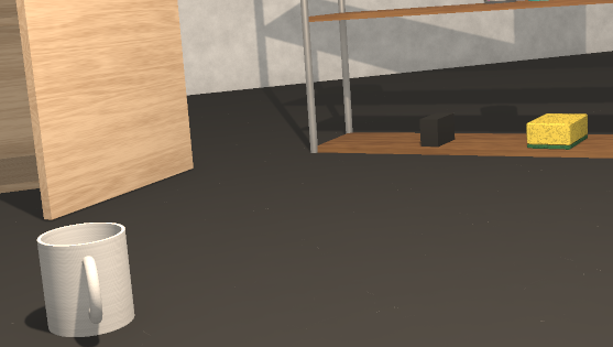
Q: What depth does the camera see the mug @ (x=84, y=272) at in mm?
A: Roughly 714 mm
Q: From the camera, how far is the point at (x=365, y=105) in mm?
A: Roughly 2117 mm
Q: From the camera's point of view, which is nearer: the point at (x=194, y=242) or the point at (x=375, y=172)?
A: The point at (x=194, y=242)
